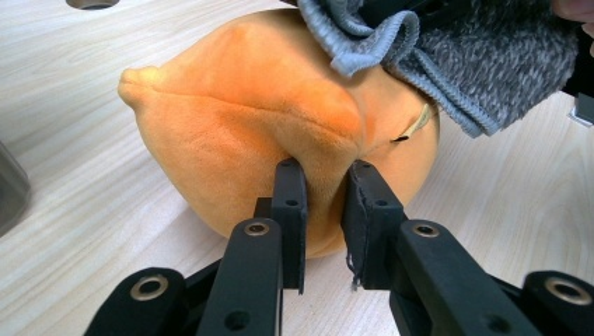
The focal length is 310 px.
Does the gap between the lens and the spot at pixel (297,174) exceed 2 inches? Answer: yes
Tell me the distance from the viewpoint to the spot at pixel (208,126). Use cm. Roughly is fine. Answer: 11 centimetres
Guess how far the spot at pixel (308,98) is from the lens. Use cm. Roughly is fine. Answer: 10 centimetres
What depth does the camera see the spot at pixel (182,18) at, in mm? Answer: 312 millimetres
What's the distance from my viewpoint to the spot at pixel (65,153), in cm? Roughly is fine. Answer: 19 centimetres
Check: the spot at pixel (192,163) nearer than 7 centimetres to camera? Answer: no
